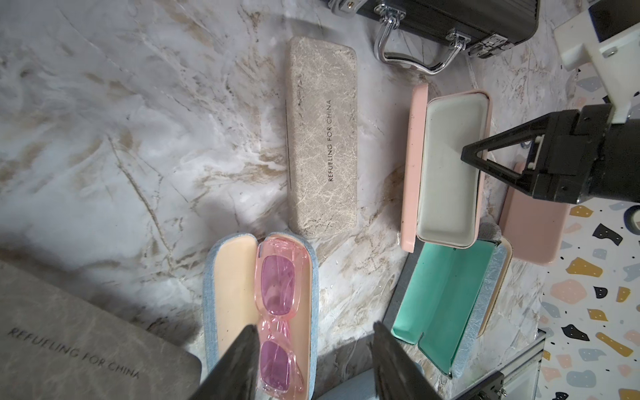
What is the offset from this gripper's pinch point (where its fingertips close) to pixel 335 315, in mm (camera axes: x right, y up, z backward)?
(24, -70, -174)

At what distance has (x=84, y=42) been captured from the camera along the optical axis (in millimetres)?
150

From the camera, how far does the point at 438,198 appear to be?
26.9cm

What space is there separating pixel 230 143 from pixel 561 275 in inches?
30.44

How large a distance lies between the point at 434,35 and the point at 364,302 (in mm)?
306

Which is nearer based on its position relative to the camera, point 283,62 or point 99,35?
point 99,35

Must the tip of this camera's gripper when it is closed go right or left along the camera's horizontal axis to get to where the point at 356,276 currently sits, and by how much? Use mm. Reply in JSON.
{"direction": "right", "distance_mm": 49}

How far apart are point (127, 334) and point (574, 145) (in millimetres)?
342

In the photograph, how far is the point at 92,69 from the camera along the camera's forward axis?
0.154 metres

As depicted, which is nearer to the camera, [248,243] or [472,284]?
[248,243]

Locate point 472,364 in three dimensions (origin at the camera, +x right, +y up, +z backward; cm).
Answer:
(30.1, -28.0, -43.1)

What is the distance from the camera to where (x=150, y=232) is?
0.180m

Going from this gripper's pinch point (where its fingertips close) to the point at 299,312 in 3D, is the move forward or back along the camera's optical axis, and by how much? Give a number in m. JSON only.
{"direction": "forward", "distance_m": 0.101}

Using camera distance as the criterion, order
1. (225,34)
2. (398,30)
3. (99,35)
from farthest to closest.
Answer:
(398,30)
(225,34)
(99,35)

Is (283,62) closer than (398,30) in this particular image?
Yes

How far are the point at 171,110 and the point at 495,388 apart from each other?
70.3 cm

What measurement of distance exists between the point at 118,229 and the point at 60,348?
7.4 cm

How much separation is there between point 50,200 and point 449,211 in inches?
14.01

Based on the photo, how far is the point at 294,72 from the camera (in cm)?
18.2

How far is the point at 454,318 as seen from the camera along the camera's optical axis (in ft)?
0.936

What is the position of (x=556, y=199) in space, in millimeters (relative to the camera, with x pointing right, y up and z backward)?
(185, 6, -172)

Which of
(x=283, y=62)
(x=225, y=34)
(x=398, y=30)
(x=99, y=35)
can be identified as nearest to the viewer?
(x=99, y=35)

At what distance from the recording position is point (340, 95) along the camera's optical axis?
0.202 m

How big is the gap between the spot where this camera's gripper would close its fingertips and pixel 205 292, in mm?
103

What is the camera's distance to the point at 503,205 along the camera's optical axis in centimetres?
39.6

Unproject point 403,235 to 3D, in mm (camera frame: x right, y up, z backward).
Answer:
(99, -29, -254)

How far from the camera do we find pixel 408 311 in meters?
0.321
